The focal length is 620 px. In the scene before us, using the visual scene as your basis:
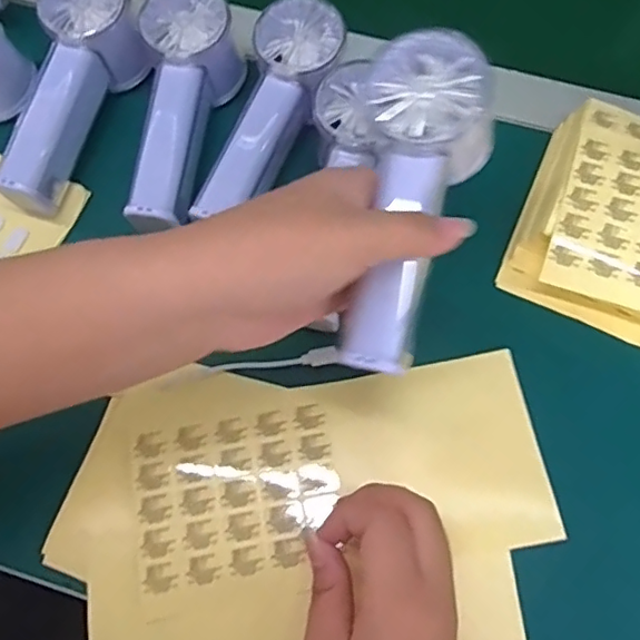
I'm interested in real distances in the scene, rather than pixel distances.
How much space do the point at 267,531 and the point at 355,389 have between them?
0.09 meters

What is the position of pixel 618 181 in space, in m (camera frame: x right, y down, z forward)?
(0.173, -0.080, 0.355)

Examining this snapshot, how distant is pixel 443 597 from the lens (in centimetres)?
27.3

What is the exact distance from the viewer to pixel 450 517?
33.1 cm

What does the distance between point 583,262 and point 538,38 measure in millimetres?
471

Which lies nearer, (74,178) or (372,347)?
(372,347)

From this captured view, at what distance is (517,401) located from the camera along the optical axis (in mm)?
345

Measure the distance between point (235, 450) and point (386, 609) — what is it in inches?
4.84

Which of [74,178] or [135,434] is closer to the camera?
[135,434]

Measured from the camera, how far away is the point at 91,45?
382 mm

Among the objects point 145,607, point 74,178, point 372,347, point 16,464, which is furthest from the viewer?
point 74,178

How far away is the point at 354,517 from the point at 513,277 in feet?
0.57

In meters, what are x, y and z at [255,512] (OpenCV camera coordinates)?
(-0.034, 0.102, 0.332)

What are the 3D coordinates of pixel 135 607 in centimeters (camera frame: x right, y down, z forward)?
(-9.3, 14.4, 31.8)

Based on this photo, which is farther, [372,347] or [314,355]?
[314,355]

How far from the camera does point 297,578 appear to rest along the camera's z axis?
32.0cm

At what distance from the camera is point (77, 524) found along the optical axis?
33.3 centimetres

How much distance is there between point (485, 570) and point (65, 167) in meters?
0.34

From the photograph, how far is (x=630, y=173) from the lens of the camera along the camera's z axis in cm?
35.6

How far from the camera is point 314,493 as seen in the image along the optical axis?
335mm

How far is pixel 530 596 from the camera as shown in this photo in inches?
17.84

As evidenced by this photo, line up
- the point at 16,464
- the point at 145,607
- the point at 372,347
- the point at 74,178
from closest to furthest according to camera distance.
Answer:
the point at 372,347 < the point at 145,607 < the point at 16,464 < the point at 74,178

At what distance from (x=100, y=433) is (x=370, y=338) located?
0.564ft
